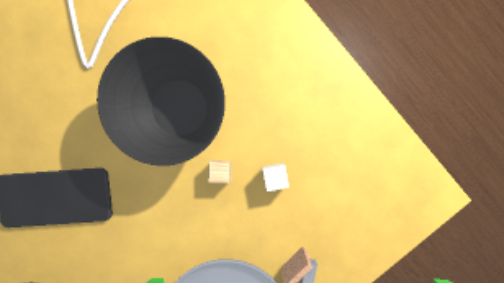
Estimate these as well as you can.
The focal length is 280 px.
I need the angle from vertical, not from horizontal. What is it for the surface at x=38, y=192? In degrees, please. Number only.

90

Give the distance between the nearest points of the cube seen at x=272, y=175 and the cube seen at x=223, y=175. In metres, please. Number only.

0.042

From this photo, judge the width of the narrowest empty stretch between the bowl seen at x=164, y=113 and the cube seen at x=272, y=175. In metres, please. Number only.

0.074

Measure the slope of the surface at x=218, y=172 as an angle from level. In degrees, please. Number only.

0

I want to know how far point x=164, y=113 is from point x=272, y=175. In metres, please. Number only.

0.161

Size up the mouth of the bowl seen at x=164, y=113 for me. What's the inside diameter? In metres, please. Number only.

0.134

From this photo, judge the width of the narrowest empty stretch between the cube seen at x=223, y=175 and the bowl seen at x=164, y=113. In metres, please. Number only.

0.027

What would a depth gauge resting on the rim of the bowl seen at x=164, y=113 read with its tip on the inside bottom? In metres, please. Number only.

0.064

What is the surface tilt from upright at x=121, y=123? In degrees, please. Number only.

25

